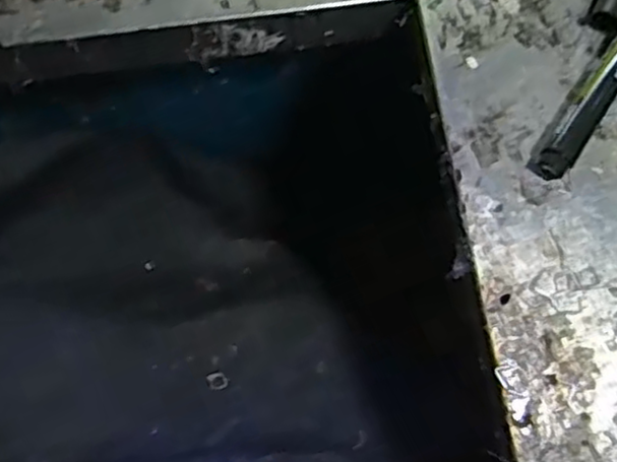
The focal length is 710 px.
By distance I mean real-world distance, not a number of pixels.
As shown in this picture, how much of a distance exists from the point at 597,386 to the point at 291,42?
244 millimetres

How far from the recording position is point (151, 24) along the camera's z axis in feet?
1.243

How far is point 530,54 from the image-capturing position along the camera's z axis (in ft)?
1.249

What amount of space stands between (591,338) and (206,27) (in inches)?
9.95

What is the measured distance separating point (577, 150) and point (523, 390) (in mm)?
120

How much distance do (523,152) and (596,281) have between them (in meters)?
0.072

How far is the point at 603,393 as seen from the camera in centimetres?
34.1

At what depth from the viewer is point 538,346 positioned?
0.344 m

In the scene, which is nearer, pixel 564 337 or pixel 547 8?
pixel 564 337

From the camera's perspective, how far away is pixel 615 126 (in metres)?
0.372

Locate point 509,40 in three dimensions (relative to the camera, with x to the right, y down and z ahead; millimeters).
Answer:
(104, -99, 382)

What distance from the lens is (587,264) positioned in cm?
35.5

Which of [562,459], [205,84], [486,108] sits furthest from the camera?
[205,84]

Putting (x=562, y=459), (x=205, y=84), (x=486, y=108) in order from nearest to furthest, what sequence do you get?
(x=562, y=459)
(x=486, y=108)
(x=205, y=84)

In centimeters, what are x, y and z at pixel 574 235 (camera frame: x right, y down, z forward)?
(13.0, 0.2, 35.9)

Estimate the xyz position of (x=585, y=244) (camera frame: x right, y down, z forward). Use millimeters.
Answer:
(135, 7, 358)

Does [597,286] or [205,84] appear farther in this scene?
[205,84]

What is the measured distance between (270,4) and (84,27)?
0.327ft

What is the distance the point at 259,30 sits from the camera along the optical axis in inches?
15.70

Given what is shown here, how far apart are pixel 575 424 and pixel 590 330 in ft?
0.149

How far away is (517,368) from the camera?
340 millimetres

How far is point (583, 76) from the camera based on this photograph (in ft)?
1.239
